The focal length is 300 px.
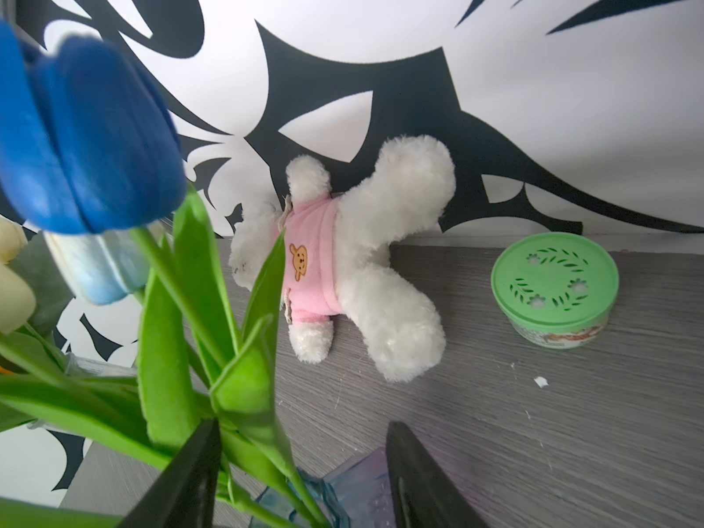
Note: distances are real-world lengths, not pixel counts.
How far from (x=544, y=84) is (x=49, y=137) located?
24.0 centimetres

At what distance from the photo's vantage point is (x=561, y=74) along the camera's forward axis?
0.620 feet

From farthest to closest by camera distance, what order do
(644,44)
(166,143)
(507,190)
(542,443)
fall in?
(507,190) → (542,443) → (644,44) → (166,143)

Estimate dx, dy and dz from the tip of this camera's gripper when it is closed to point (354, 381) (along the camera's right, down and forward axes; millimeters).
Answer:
(13, 65, 219)

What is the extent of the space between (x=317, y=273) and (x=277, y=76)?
174 mm

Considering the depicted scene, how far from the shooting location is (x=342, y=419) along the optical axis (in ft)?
0.988

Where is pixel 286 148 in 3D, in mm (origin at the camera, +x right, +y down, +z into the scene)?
(-77, -125, 335)

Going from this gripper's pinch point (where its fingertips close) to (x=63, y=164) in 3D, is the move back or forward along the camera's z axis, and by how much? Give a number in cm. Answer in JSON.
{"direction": "back", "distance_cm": 4.0}

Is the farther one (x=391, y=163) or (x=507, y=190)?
(x=507, y=190)

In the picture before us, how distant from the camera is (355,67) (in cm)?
22.5

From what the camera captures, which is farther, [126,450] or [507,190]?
[507,190]

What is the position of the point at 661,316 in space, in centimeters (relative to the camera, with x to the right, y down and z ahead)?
(20.4, 3.3, 22.6)

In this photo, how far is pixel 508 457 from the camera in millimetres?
226

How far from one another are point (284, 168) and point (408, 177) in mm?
193

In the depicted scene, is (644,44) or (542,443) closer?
(644,44)

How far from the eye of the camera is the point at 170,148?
0.221 feet

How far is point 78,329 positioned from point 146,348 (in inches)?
28.96

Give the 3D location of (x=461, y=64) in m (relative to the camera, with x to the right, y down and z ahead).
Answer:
(0.069, -0.119, 0.200)

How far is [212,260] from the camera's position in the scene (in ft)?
0.303

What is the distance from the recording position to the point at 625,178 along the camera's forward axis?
0.232 metres

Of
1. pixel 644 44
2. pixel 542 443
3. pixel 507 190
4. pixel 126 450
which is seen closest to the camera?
pixel 126 450

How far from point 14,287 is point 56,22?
1.192 feet

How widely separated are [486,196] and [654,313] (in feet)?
0.443

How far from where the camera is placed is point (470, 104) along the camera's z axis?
0.727 ft

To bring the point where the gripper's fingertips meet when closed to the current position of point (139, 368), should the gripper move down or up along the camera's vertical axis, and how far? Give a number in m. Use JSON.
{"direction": "up", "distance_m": 0.020}

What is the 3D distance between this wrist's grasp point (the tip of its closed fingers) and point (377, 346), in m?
0.148

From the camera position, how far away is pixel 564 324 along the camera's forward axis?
205 mm
